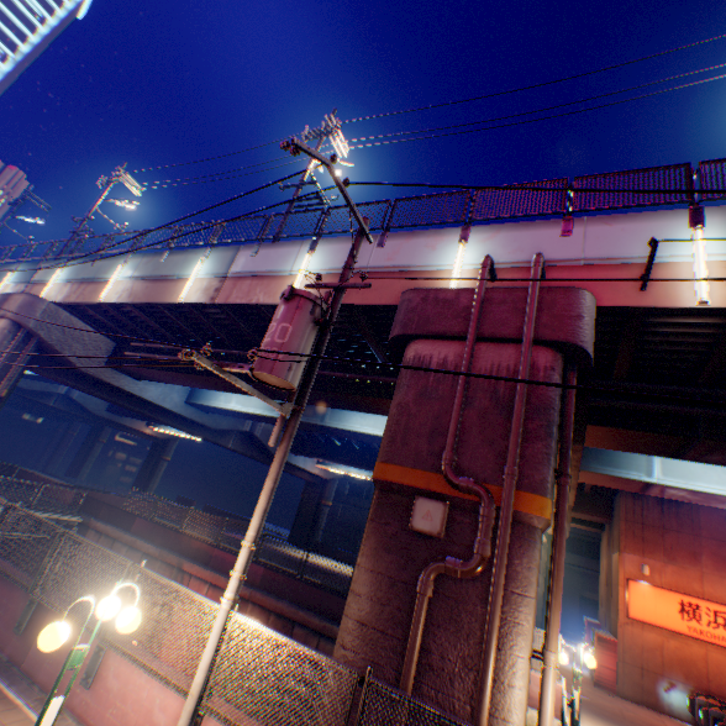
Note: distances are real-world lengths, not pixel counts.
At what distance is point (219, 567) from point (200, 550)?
59.4 inches

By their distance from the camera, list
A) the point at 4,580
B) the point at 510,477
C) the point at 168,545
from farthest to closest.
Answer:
the point at 168,545, the point at 4,580, the point at 510,477

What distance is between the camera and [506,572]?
20.6 ft

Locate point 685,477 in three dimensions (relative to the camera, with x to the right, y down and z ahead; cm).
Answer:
(1118, 393, 1342)

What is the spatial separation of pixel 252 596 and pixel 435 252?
15917 mm

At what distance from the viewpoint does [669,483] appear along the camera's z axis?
13532 millimetres

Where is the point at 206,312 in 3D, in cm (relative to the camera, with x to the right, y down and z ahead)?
(-606, -198, 1556)

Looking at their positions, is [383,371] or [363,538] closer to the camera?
[363,538]

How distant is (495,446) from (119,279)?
17.2 metres

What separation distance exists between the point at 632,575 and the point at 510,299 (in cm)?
1835

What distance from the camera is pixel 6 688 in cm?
683

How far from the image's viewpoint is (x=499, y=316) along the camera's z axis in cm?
818

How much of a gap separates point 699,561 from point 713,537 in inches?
50.6

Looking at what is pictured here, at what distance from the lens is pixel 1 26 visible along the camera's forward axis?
46.4 m

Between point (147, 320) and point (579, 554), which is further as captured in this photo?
point (579, 554)

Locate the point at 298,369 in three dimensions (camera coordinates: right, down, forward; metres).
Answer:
(-1.05, 0.10, 6.51)

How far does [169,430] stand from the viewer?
49120 mm

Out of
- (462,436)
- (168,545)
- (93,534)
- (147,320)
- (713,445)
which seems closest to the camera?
(462,436)

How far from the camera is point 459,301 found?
874 centimetres

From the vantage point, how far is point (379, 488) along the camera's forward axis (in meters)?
7.79

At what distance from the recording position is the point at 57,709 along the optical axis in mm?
4895

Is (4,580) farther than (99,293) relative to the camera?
No

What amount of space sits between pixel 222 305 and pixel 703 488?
1750 cm
